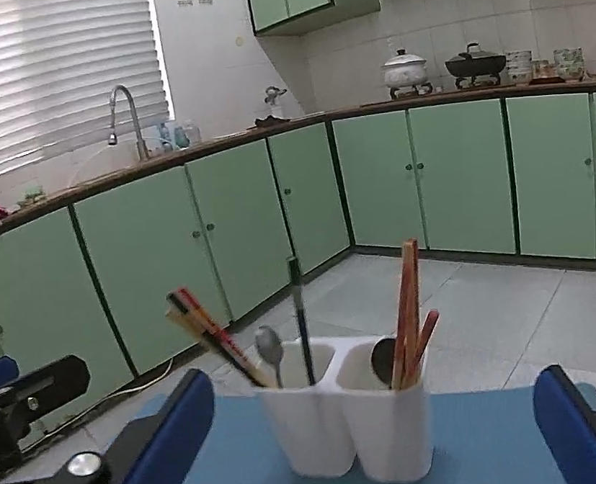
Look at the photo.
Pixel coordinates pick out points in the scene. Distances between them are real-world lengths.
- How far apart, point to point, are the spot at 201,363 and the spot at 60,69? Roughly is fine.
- 1.5 m
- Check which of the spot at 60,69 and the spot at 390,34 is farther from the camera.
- the spot at 390,34
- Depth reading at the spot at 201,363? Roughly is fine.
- 1.7 m
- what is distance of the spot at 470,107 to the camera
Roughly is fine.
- 1.7 m
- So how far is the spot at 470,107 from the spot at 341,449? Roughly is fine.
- 1.7 m
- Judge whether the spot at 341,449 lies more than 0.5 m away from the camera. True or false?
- false
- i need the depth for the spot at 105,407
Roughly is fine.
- 1.5 m
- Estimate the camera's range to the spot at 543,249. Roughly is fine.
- 1.7 m
